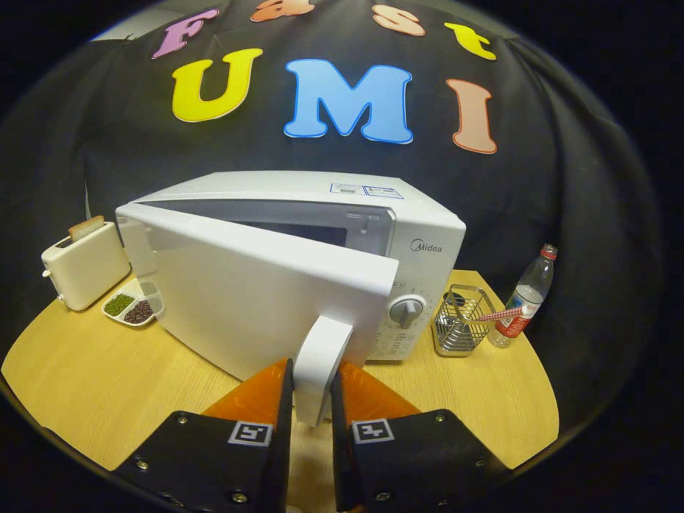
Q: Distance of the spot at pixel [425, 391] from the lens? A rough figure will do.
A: 27 centimeters
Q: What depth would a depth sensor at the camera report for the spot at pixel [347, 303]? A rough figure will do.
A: 12 centimeters
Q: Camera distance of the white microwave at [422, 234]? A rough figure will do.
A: 20 centimeters
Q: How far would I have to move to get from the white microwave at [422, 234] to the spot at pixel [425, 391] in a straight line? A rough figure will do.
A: 25 centimeters
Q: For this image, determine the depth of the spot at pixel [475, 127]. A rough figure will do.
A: 53 centimeters
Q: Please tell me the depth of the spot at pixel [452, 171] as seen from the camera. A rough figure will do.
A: 61 centimeters
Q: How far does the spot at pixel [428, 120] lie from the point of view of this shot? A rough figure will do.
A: 54 centimeters
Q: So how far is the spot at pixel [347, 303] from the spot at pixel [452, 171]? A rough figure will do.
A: 66 centimeters
